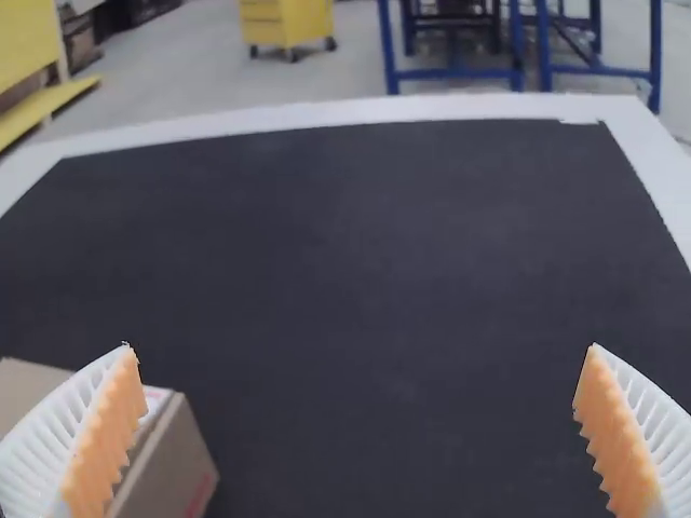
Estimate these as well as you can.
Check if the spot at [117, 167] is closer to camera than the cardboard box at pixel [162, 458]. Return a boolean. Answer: False
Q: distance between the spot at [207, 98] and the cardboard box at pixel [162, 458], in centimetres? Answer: Around 378.5 centimetres.
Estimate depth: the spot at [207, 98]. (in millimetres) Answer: Around 3770 millimetres.
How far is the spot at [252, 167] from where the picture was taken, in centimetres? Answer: Around 85.6 centimetres.
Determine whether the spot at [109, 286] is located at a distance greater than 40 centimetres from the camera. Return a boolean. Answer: True
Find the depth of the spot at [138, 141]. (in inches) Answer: Around 41.7 inches.
